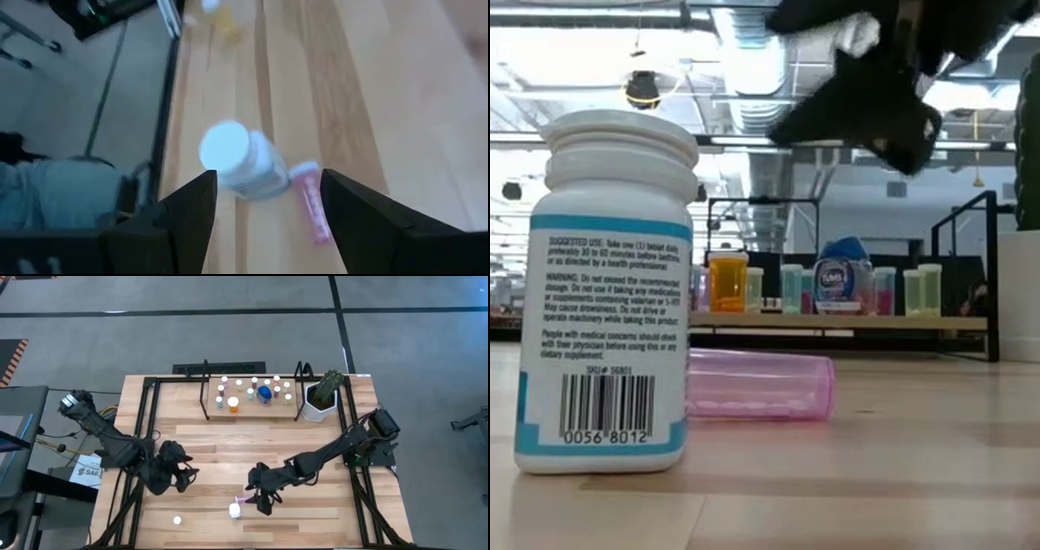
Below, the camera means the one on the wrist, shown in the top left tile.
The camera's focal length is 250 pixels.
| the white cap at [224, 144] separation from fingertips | 6.8 centimetres |
